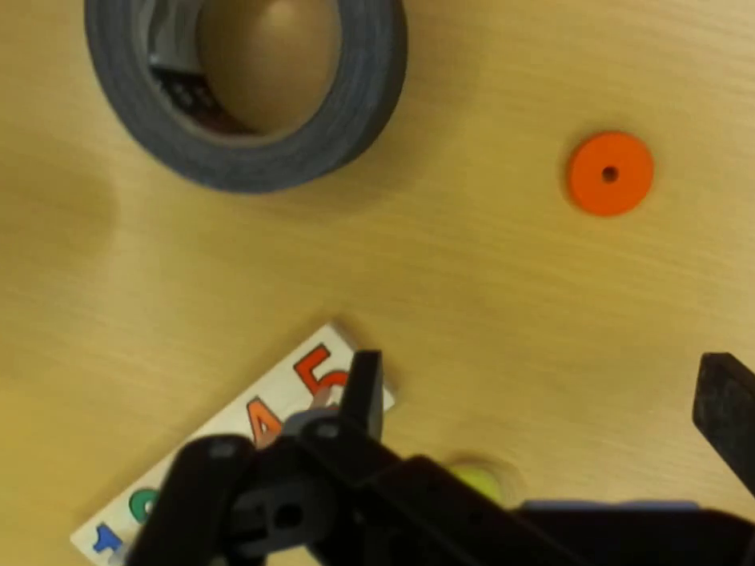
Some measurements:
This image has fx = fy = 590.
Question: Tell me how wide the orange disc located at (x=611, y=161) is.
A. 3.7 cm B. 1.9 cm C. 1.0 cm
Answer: A. 3.7 cm

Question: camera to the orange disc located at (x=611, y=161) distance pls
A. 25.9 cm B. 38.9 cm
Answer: A. 25.9 cm

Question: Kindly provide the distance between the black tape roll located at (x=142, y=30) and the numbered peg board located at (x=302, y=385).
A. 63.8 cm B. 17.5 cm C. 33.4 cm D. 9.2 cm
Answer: B. 17.5 cm

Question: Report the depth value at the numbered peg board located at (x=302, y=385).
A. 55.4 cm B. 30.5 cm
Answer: B. 30.5 cm

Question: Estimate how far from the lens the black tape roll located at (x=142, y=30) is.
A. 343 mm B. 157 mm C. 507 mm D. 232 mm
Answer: D. 232 mm

